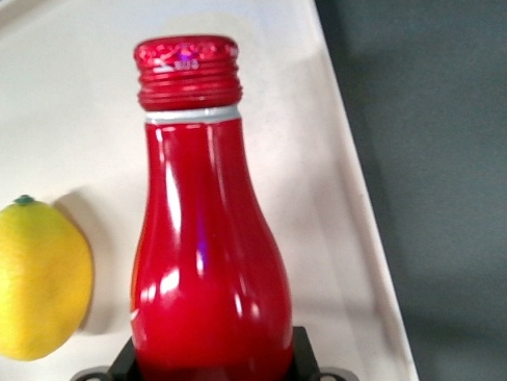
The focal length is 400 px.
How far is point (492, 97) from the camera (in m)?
0.143
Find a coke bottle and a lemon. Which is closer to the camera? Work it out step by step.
Coke bottle: at (207, 271), depth: about 10.9 cm
Lemon: at (27, 281), depth: about 17.5 cm
Compare the depths: 10.9 < 17.5
Answer: coke bottle
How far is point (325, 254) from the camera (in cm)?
17.4
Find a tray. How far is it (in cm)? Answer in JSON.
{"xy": [61, 94], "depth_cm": 19.9}
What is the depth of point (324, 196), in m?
0.169
